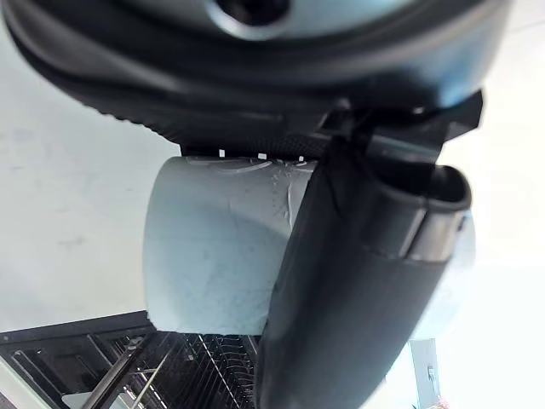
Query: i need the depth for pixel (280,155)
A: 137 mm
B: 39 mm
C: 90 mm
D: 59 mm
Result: C
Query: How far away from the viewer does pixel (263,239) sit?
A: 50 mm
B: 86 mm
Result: B
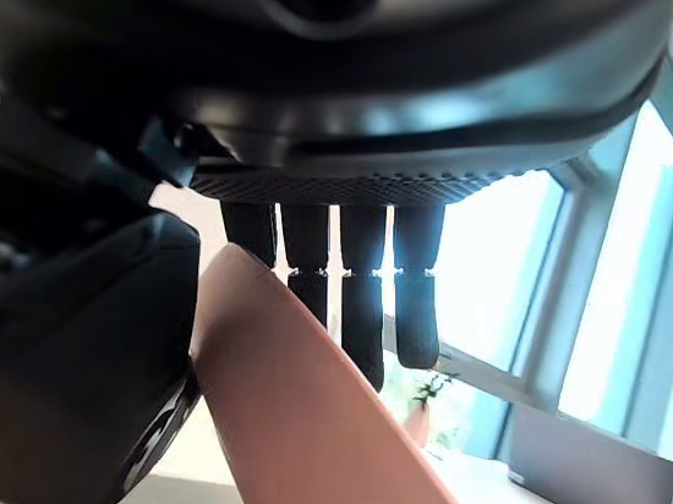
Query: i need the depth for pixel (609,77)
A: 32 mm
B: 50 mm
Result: B
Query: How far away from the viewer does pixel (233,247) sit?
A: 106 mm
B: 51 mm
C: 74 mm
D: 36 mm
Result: A
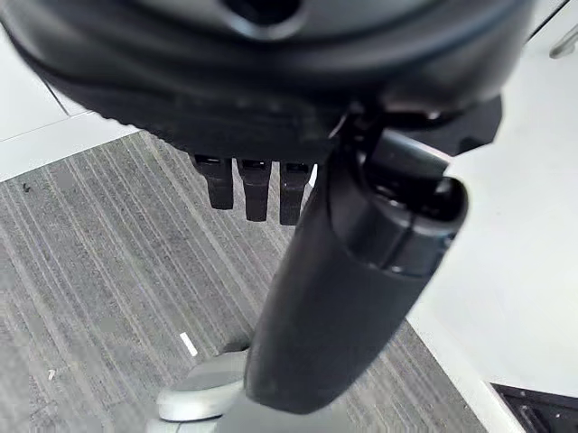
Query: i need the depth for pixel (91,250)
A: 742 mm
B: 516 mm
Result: B
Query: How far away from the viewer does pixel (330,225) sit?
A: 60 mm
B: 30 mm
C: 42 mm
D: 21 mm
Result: A
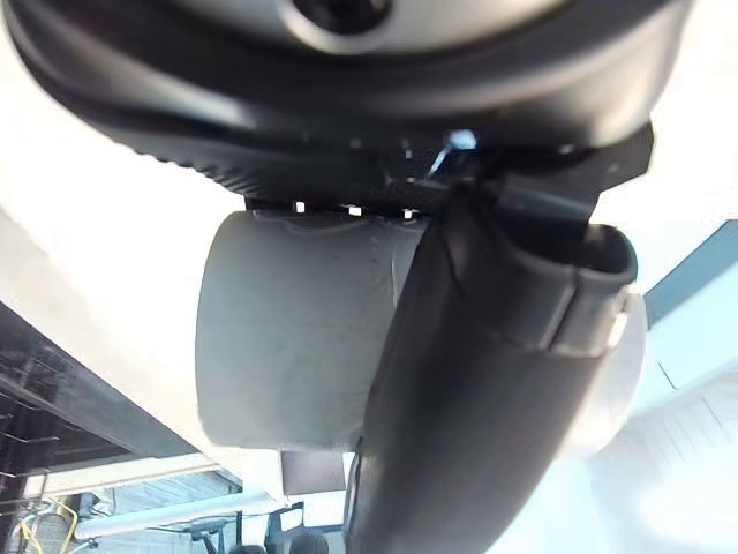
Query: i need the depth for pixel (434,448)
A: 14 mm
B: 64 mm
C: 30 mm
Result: B
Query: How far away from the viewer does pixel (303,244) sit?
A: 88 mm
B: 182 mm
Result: A
